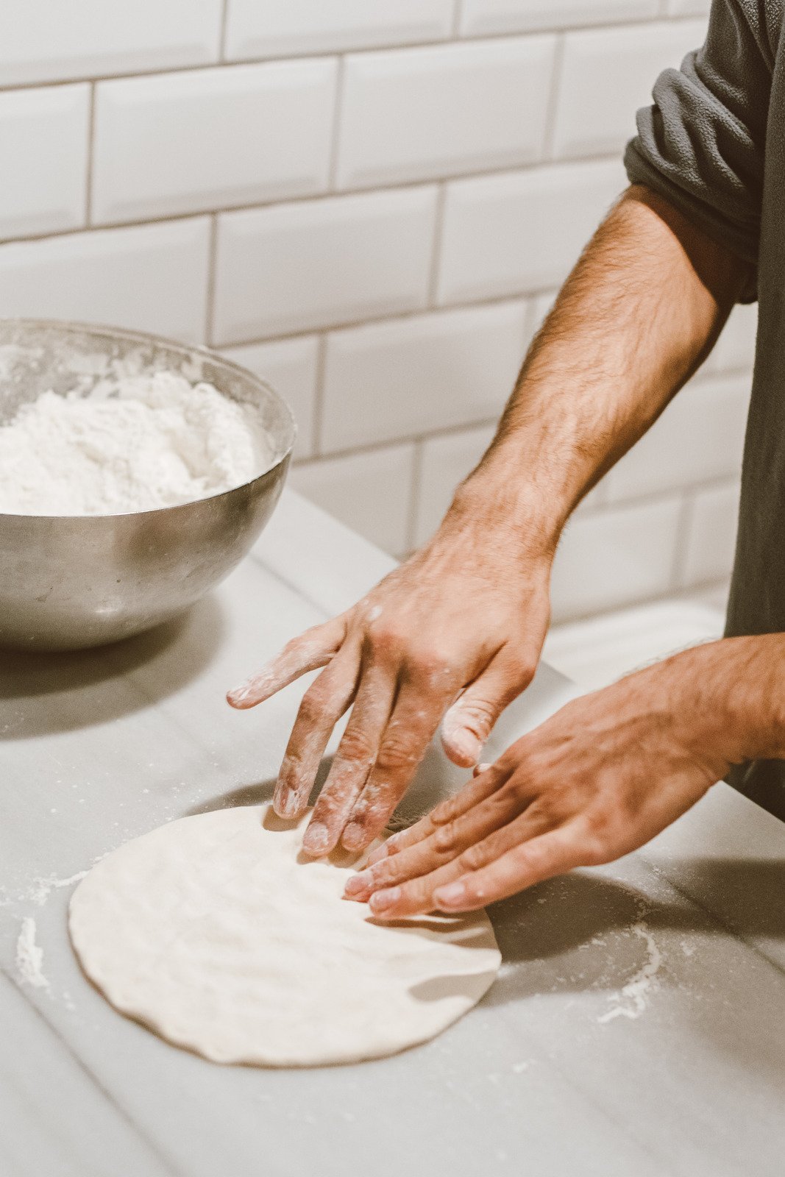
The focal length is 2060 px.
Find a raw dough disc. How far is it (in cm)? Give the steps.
Position in the image: (266, 947)
Edges: (72, 900), (478, 1000)
Span in pixels = √((478 − 72)² + (1000 − 900)²) = 418 px
Physical span ≈ 23.0 cm
Distance from the camera = focal length × physical span / span in pixels = 2060 × 23.0 / 418 = 113.3 cm
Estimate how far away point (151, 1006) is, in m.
1.09
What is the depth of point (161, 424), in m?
1.42
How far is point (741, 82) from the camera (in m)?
1.41
